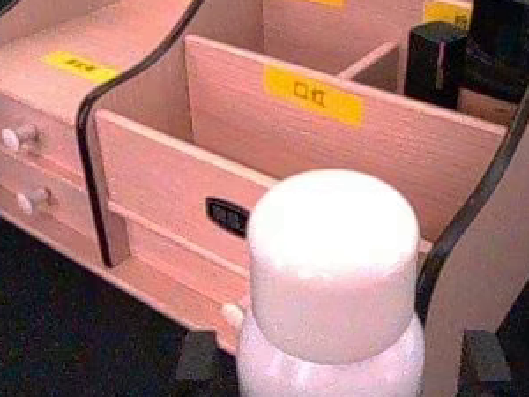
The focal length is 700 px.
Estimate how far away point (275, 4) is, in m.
0.362
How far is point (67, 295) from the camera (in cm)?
32.5
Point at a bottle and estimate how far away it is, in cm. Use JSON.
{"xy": [330, 346], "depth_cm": 13.8}
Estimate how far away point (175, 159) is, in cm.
27.3
